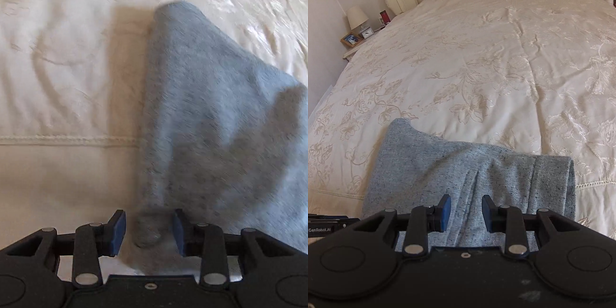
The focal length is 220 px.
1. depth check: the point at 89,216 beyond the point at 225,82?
no
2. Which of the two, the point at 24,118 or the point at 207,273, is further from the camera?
the point at 24,118
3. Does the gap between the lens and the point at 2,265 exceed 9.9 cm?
no
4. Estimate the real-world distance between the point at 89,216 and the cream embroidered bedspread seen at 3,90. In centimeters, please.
about 12.0 cm
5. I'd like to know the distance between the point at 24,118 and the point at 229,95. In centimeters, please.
about 15.8 cm
